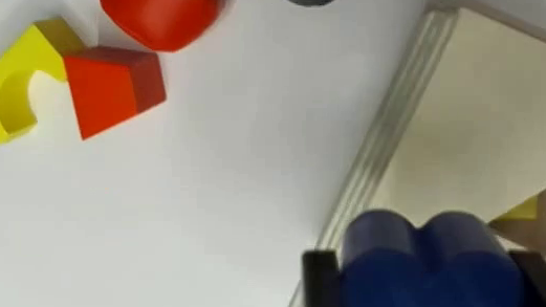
estimated depth of the spot at column 486, row 300 = 6.0 inches
range to the spot at column 331, row 217 = 9.7 inches
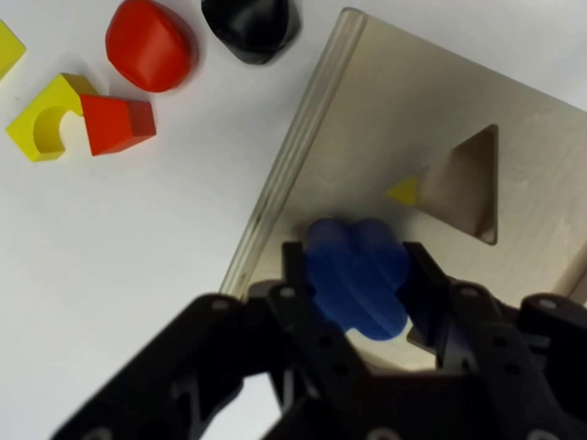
estimated depth of the lobed blue block at column 353, row 278 = 6.2 inches
range to the spot at column 479, row 53 = 11.5 inches
